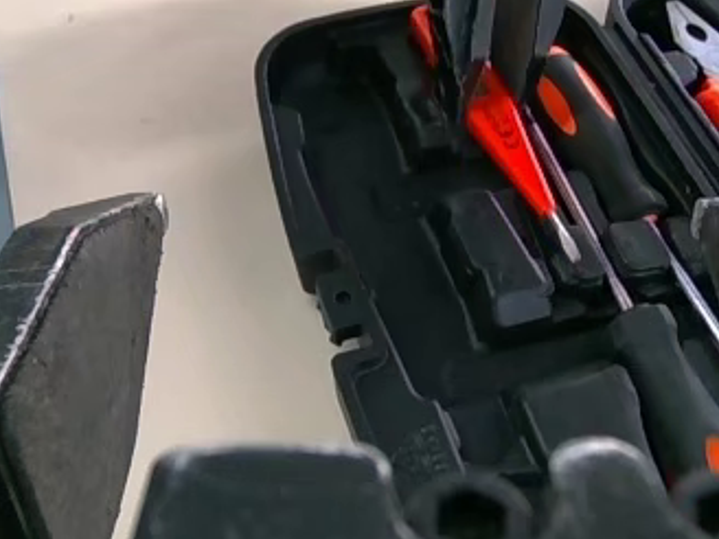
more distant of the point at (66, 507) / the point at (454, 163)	point at (454, 163)
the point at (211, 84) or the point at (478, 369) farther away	point at (211, 84)
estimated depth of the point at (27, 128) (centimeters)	30.9
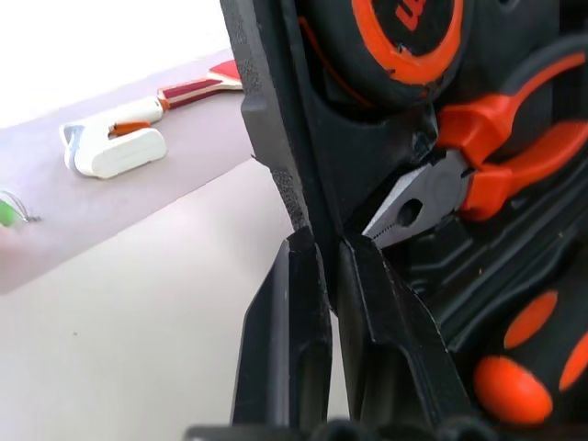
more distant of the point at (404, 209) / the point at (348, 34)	point at (404, 209)
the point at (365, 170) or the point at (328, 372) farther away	point at (365, 170)
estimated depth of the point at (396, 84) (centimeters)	9.0
